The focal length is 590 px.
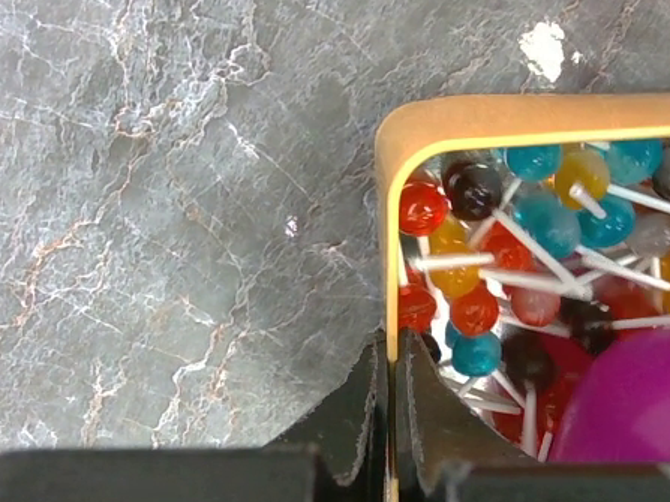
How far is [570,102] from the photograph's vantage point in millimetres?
144

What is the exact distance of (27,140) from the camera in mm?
173

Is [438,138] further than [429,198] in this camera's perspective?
No

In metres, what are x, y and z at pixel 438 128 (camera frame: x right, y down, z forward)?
(0.021, -0.025, 0.118)

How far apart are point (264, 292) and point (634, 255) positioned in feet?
0.36

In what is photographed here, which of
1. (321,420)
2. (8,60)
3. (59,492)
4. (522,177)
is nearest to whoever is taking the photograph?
(59,492)

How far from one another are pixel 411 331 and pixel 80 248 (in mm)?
104

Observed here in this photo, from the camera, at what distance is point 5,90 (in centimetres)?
17.0

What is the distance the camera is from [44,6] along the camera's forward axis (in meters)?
0.16

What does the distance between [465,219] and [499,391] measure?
59mm

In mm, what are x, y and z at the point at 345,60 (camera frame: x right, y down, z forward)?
(3, -52, 163)

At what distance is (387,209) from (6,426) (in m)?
0.16

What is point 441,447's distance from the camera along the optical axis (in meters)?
0.08

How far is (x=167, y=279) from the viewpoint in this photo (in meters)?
0.18

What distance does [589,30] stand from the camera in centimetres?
15.7

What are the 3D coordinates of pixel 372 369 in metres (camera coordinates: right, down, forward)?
(0.007, 0.023, 0.114)

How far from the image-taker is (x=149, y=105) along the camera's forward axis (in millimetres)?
169

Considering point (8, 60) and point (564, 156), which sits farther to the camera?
point (8, 60)

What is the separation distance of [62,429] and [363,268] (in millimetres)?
114

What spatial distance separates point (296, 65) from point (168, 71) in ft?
0.11

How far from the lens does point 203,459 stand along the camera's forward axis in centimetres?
3.5

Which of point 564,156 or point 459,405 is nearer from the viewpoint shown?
point 459,405

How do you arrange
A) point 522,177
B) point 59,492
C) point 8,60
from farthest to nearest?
point 8,60, point 522,177, point 59,492
